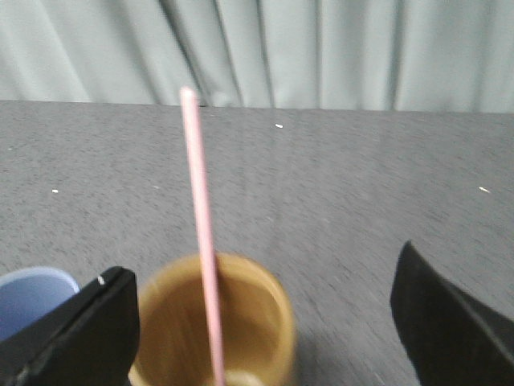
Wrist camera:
Operator: Give the straight-line distance between the pale pink chopstick @ x=207, y=249 and the tool tip.
Robot: 70 mm
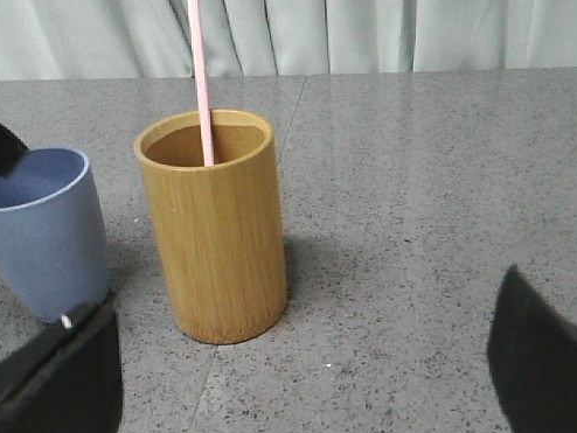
Operator: Give the straight-line distance between the pale pink chopstick @ x=197, y=63 and the tool tip.
Robot: 243 mm
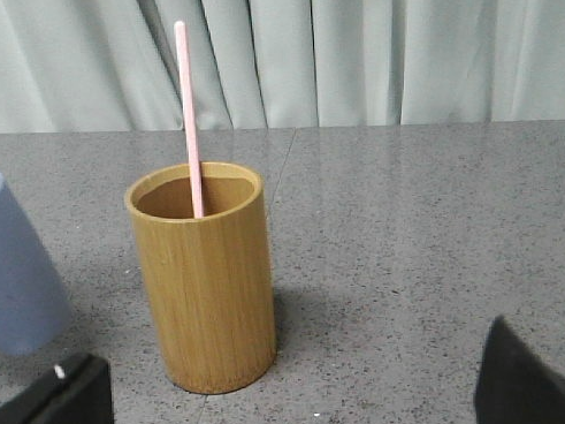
Operator: Give the straight-line distance between the pale pink chopstick @ x=182, y=39 and the tool tip.
Robot: 261 mm
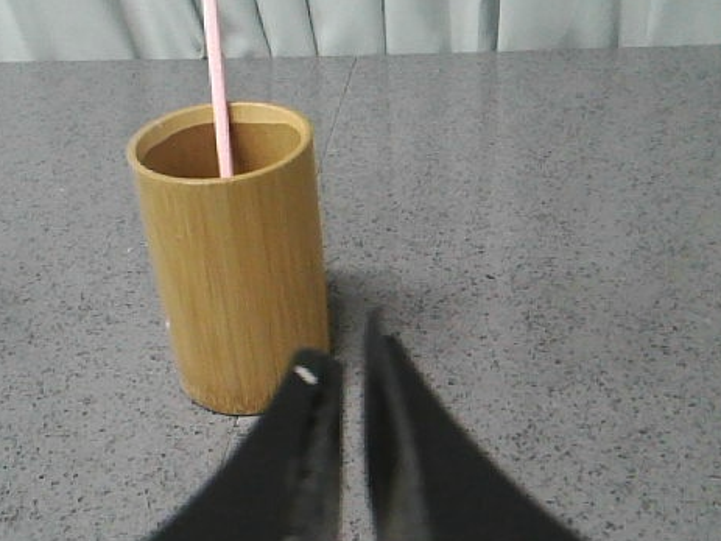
Operator: Give the straight-line distance between the yellow-brown bamboo cylinder @ x=234, y=242 and the tool tip.
Robot: 208 mm
